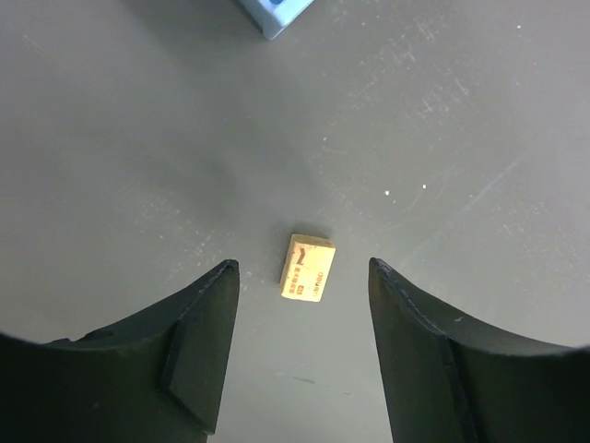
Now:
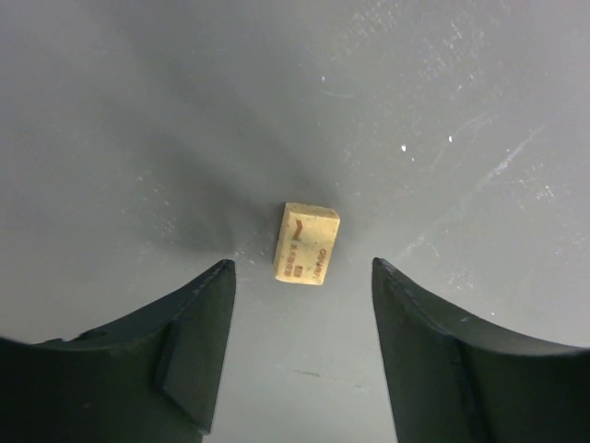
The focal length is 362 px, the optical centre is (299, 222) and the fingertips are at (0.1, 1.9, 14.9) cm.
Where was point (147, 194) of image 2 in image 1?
[182, 224]
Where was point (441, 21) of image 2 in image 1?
[415, 99]
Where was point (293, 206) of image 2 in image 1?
[298, 236]
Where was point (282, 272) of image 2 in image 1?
[287, 290]
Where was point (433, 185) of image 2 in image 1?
[411, 223]
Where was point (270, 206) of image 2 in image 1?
[279, 236]
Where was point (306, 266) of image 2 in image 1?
[307, 285]
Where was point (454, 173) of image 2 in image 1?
[427, 213]
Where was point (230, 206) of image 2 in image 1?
[246, 235]
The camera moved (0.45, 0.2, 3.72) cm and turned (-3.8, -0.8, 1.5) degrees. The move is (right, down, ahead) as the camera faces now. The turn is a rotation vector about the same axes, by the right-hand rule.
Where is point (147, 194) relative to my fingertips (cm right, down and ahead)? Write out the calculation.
Match in image 1: (182, 224)
Lens distortion: small
Corrected for the turn = (182, 224) rotated by (3.8, 0.8, -1.5) degrees = (187, 203)
Shift in x = 187 - 147 = 40 px
Pixels from centre = 187 - 299 = -112 px
Depth = (focal length × move right - pixels from centre × move ahead) / shift = (362 × 0.45 - (-112) × 3.72) / 40 = (162.9 - (-416.64)) / 40 = 579.54 / 40 = 14.5 cm
Right of the camera = (x - centre x) × depth / focal length = (147 - 299) × 14.5 / 362 = -6.1 cm
Down from the camera = (y - centre y) × depth / focal length = (194 - 222) × 14.5 / 362 = -1.1 cm
From the fingertips = (right, down, depth) - fingertips = (-6.1, -1.1, 14.5) - (0.1, 1.9, 14.9) = (-6.2, -3.0, -0.4) cm
Between the fingers? no
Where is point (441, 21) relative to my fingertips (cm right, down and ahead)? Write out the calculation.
Match in image 1: (415, 99)
Lens distortion: small
Corrected for the turn = (415, 99) rotated by (3.8, 0.8, -1.5) degrees = (420, 68)
Shift in y = 68 - 21 = 47 px
Pixels from centre = 68 - 222 = -154 px
Depth = (focal length × move down - pixels from centre × move ahead) / shift = (362 × 0.2 - (-154) × 3.72) / 47 = (72.4 - (-572.88)) / 47 = 645.28 / 47 = 13.7 cm
Right of the camera = (x - centre x) × depth / focal length = (441 - 299) × 13.7 / 362 = 5.4 cm
Down from the camera = (y - centre y) × depth / focal length = (21 - 222) × 13.7 / 362 = -7.6 cm
From the fingertips = (right, down, depth) - fingertips = (5.4, -7.6, 13.7) - (0.1, 1.9, 14.9) = (5.3, -9.5, -1.2) cm
Between the fingers? no
